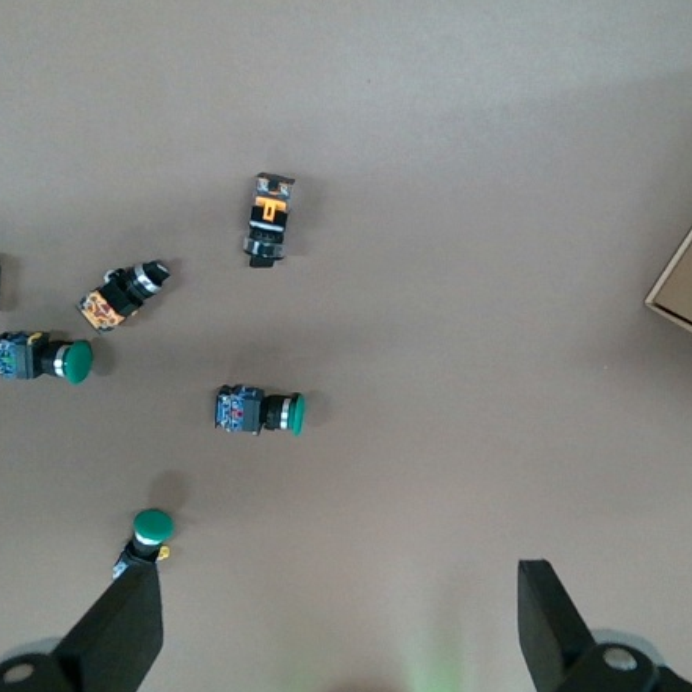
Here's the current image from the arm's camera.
Q: Is the green-capped push buttons near <258, 410> found on the right side of the jaws from the camera's view?
A: Nope
Q: remaining end effector advance to the green-capped push buttons near <258, 410>, in metres?
A: 0.384
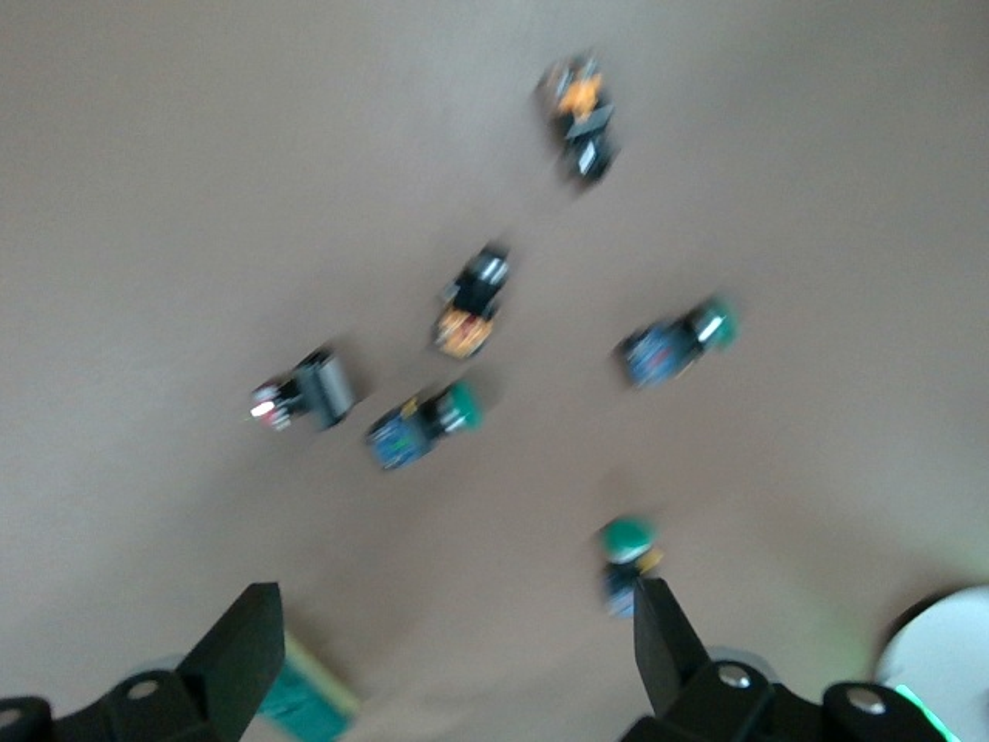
Q: Is the switch near <302, 697> found on the right side of the jaws from the camera's view?
A: Nope
Q: remaining end effector advance to the switch near <302, 697>, in metres?
A: 0.300
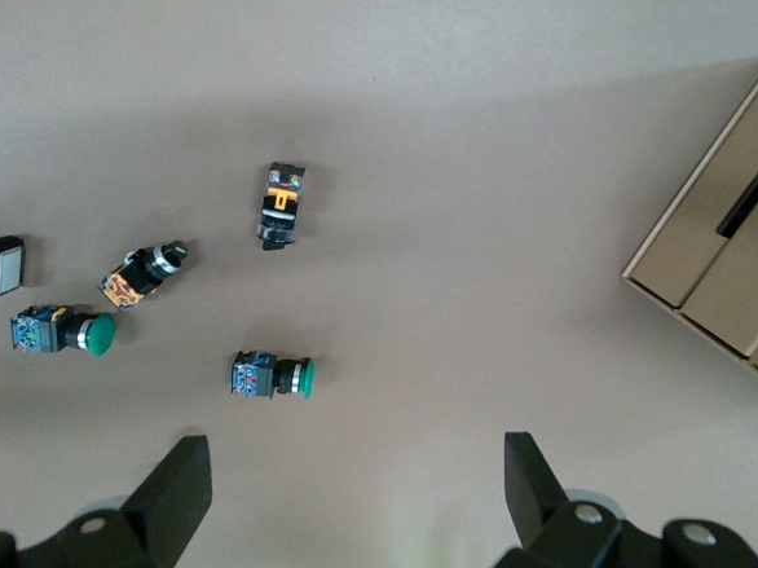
Q: Is the cardboard box near <737, 272> found on the right side of the jaws from the camera's view?
A: Yep
Q: remaining end effector advance to the cardboard box near <737, 272>, in metres?
A: 0.227
